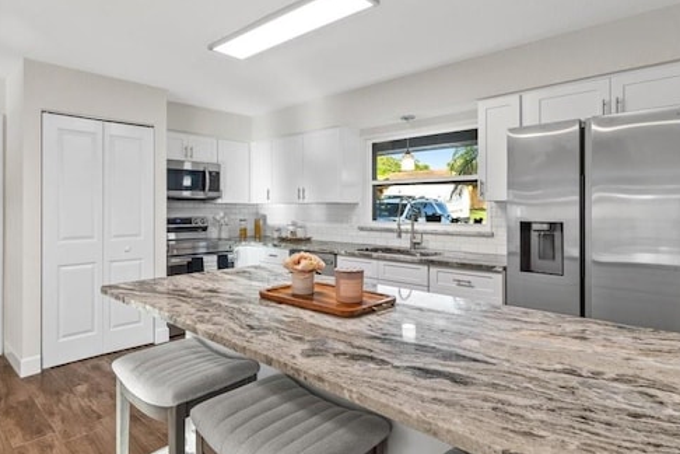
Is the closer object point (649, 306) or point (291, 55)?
point (649, 306)

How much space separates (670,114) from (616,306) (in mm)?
1091

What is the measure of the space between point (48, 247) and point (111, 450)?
1794 millimetres

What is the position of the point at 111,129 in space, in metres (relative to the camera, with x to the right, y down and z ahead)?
(-2.03, -0.86, 3.55)

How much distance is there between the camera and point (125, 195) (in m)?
3.67

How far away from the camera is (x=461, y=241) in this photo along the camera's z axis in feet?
12.6

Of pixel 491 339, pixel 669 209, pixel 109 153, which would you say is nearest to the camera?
pixel 491 339

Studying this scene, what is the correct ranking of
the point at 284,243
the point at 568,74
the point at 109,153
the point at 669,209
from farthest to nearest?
the point at 284,243 > the point at 109,153 > the point at 568,74 > the point at 669,209

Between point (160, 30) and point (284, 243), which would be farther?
point (284, 243)

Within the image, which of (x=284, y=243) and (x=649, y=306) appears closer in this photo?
(x=649, y=306)

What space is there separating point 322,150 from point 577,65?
238 cm

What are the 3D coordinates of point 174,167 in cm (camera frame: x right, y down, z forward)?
(-177, -64, 435)

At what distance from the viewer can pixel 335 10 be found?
2.31 metres

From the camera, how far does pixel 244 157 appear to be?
5.22 m

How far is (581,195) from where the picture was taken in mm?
2710

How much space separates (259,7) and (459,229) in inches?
98.6

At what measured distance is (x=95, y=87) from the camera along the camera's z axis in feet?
11.3

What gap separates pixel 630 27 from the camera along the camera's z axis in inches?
110

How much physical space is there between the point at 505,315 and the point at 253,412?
0.88 m

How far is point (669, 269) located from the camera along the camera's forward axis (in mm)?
2444

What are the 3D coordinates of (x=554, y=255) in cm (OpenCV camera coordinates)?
(136, 17, 285)

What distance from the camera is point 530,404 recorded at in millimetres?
840

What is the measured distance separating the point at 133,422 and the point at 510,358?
237 cm
